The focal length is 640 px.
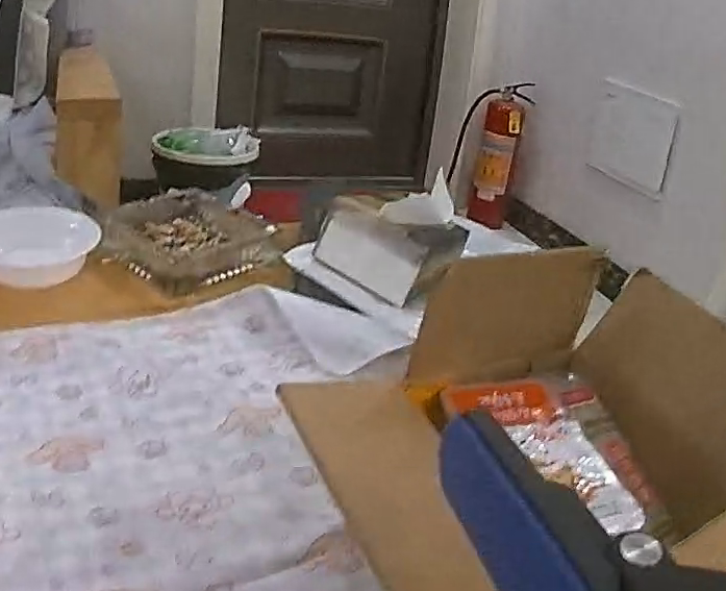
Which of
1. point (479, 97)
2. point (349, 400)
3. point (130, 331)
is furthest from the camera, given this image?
point (479, 97)

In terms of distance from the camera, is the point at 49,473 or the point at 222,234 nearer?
the point at 49,473

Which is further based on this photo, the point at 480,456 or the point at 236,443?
the point at 236,443

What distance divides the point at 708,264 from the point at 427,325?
158.0 cm

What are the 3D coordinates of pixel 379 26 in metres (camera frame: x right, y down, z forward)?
(0.100, -0.971, 2.211)

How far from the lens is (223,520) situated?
0.374 m

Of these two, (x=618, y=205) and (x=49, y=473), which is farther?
(x=618, y=205)

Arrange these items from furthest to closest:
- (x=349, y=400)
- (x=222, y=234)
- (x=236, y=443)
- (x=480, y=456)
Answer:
(x=222, y=234)
(x=236, y=443)
(x=349, y=400)
(x=480, y=456)

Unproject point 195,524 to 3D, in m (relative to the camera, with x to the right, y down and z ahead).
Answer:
(-0.095, 0.142, 0.365)

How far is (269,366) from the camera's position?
0.530 m

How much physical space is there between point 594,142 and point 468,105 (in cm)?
53.7

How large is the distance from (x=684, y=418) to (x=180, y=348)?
15.52 inches

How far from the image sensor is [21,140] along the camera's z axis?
3.955ft

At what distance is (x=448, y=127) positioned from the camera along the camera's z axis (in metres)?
2.383

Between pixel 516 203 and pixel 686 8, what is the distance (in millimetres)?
1001

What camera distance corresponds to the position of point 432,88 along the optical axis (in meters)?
2.413

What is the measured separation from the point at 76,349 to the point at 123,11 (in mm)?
1462

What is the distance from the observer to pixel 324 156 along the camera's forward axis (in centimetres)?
237.6

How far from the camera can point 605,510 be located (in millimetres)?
271

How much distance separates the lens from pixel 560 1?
6.335ft

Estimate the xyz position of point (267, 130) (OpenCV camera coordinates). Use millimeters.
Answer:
(-333, -589, 2219)

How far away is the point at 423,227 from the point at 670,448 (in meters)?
0.306

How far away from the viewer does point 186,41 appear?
5.664 feet
